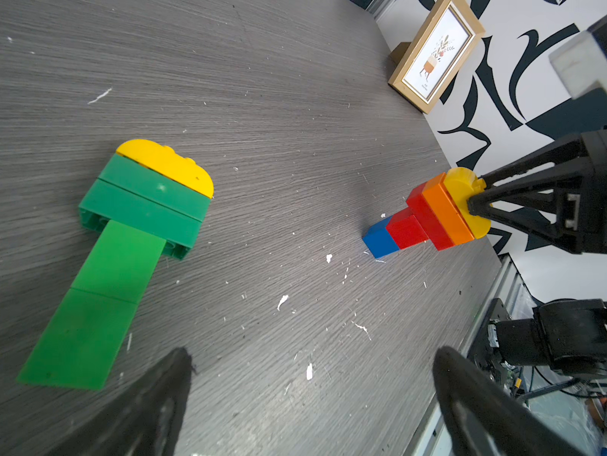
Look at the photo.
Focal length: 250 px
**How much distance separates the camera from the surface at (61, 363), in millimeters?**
around 118 millimeters

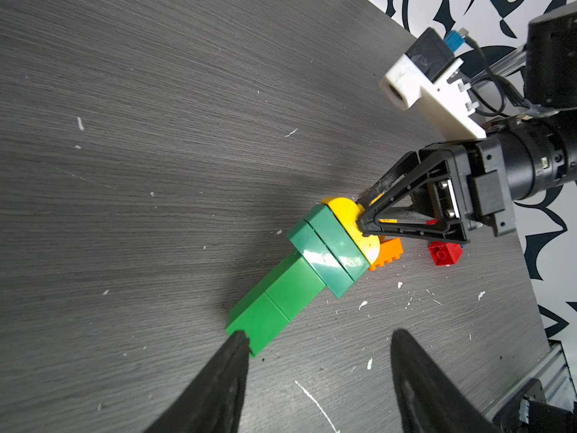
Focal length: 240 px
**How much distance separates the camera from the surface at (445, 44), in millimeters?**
around 159 millimeters

